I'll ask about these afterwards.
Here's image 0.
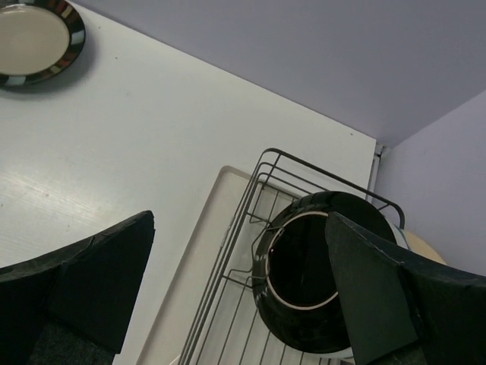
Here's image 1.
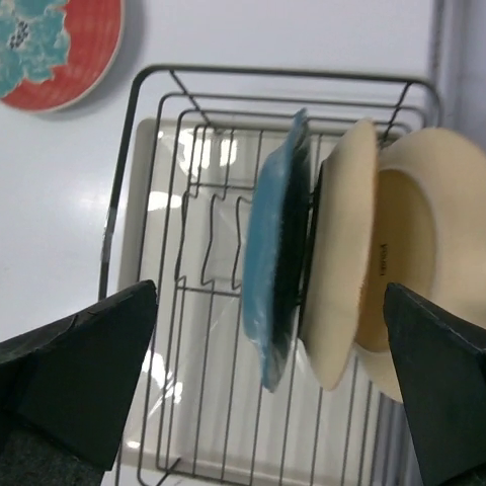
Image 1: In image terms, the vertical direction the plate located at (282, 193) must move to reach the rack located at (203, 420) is down.
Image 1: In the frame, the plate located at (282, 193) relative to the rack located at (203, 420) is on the right.
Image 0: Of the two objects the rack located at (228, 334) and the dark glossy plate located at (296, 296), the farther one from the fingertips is the rack.
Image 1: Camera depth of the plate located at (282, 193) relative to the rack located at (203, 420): closer.
